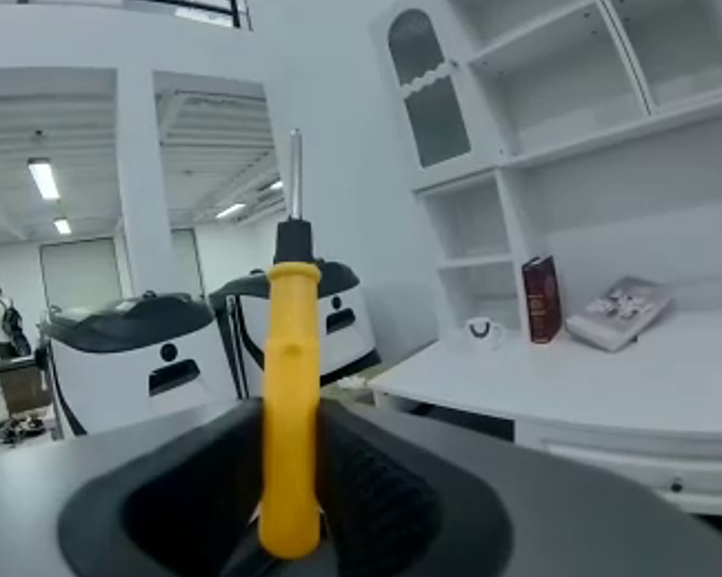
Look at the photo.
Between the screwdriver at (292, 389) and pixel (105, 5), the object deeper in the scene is pixel (105, 5).
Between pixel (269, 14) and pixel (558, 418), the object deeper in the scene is pixel (269, 14).
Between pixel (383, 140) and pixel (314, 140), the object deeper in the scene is pixel (314, 140).
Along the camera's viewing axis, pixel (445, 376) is 90.2 centimetres out.
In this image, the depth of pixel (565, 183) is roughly 101.7 centimetres.
